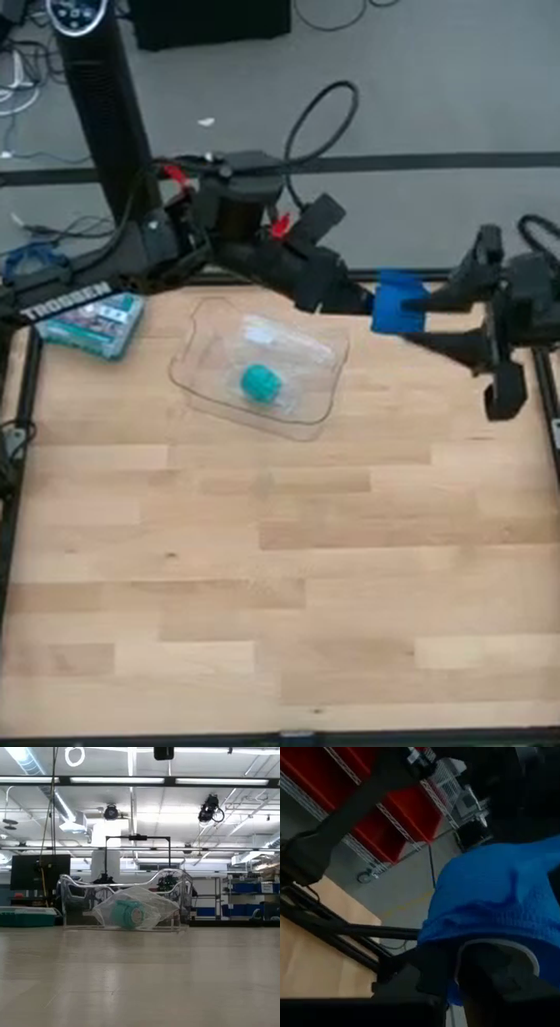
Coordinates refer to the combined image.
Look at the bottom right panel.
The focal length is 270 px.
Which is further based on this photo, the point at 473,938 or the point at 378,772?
the point at 378,772

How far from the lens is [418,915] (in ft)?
9.499

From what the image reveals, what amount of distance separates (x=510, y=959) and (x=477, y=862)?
0.148ft

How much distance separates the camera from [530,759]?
0.149 meters

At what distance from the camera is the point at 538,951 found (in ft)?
0.295

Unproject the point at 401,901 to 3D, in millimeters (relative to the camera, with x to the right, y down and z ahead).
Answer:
(-180, 148, 2727)

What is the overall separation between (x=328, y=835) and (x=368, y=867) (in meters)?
1.969

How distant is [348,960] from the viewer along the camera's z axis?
26.11 inches

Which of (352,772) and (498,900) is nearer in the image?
(498,900)

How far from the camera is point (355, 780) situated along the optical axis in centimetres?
168.7

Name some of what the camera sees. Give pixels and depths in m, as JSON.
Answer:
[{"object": "bandage", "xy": [508, 918], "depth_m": 0.088}]

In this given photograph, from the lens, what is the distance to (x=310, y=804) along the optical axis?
176.9cm

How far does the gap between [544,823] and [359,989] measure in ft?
1.994

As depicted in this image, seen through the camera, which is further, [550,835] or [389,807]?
[389,807]

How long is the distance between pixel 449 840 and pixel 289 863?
16.477 feet

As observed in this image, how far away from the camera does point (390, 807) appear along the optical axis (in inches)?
74.63

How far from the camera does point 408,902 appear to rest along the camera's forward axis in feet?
9.355

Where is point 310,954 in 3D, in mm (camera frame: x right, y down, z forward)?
(-229, 143, 575)
